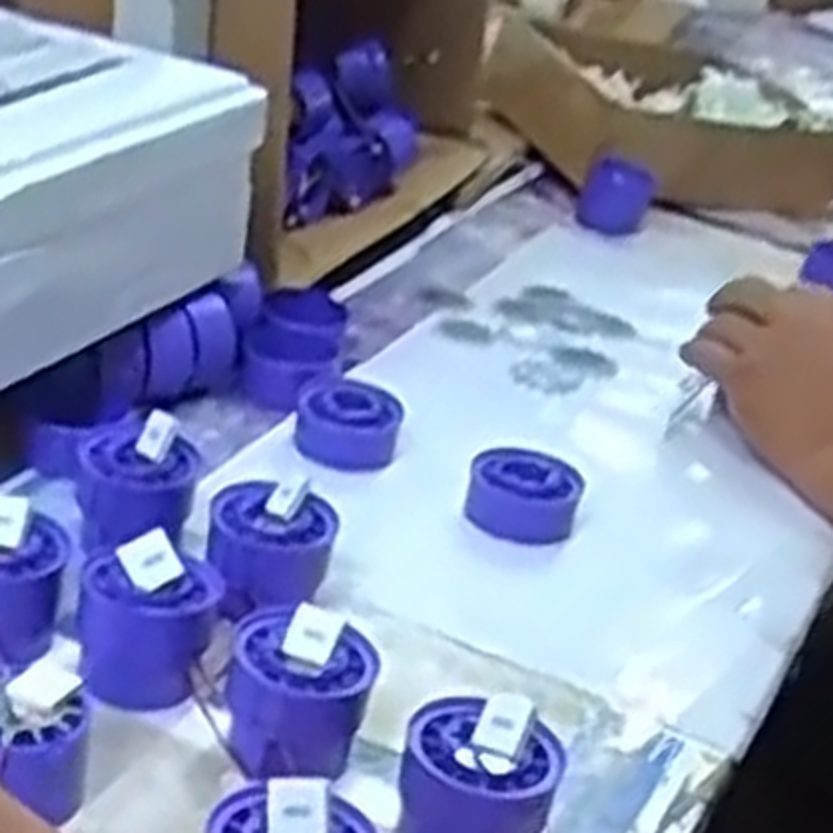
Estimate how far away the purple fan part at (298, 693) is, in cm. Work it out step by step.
Endpoints: (305, 604), (305, 777)
True size ≈ 6.6 cm
Apparent size = 777 − 604 = 173 px
Focal length ≈ 1560 px
Distance from the camera = focal length × true size ÷ apparent size = 1560 × 6.6 ÷ 173 = 59.5 cm
